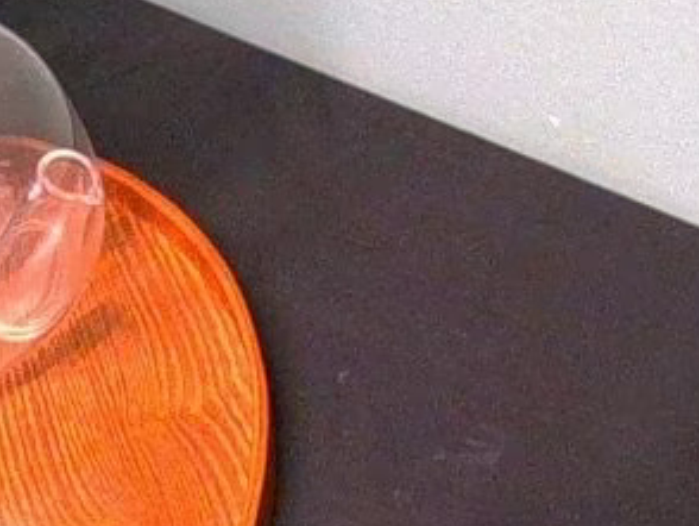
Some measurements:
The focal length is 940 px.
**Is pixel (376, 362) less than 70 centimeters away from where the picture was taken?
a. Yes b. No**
a

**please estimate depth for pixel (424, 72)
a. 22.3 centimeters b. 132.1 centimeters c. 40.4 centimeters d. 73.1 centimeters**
c

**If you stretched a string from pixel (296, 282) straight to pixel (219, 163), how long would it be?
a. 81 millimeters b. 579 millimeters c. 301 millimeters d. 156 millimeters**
a

